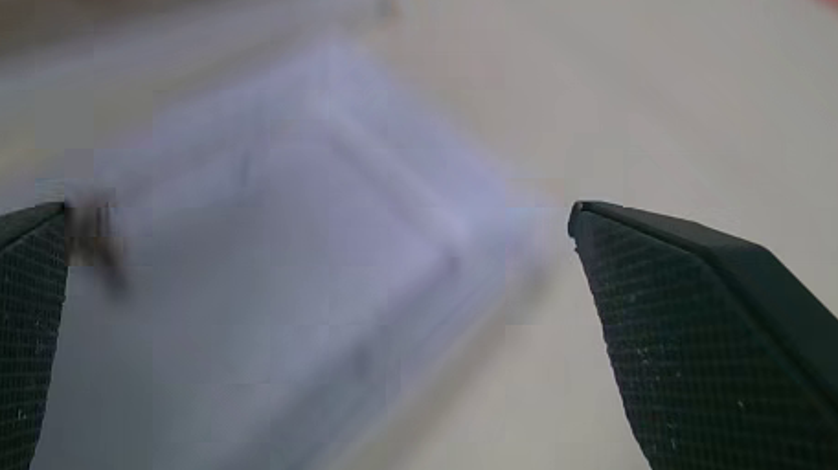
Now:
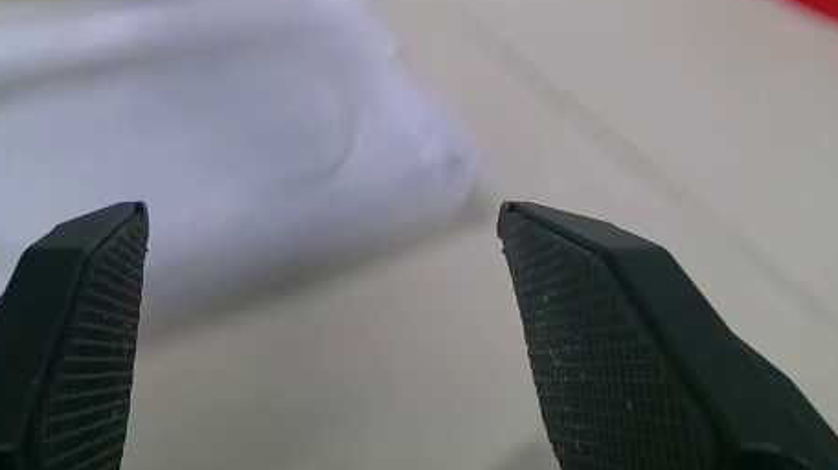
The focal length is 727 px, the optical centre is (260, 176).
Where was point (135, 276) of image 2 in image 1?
on the gripper
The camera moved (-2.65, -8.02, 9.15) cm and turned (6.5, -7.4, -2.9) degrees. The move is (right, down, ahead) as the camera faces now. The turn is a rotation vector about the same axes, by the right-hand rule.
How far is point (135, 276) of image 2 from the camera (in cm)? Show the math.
Match in image 1: it moves with the camera, so can't triangulate
Depth ~ 9.4 cm
